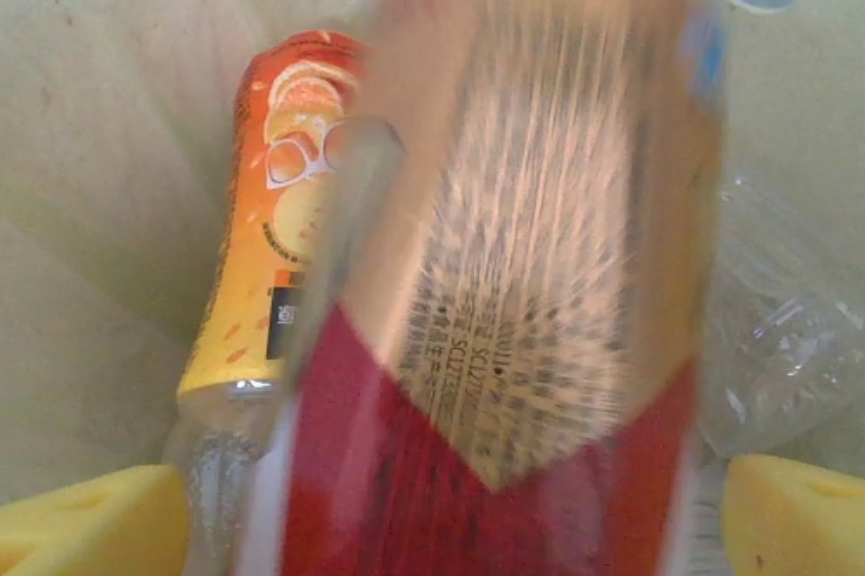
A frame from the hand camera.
> Someone sees this photo reflected in a mirror. Which half, right or left, should they look at to find the orange bottle at 263,220?
right
> If this were one lens of a stereo pair, which would show the smaller disparity between left and right images: the orange bottle at 263,220 or the red-label bottle at 531,272?
the orange bottle
> If this photo is mirrored horizontally, which side of the orange bottle at 263,220 will the red-label bottle at 531,272 be on, left or right?
left
> Would an on-camera flash light the red-label bottle at 531,272 less strongly than the orange bottle at 263,220?
no
